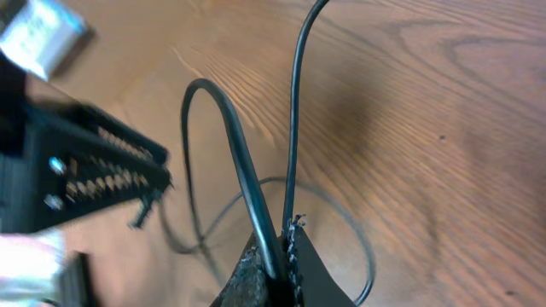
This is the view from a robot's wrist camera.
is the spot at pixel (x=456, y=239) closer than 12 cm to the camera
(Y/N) N.
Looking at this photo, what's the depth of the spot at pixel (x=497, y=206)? 25.7 cm.
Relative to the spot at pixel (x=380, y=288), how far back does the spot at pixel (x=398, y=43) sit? 11.7 cm.
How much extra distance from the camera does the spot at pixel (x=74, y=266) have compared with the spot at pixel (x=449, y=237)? 21.8 cm.
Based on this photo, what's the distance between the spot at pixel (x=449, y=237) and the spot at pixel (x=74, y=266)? 57.2 cm.
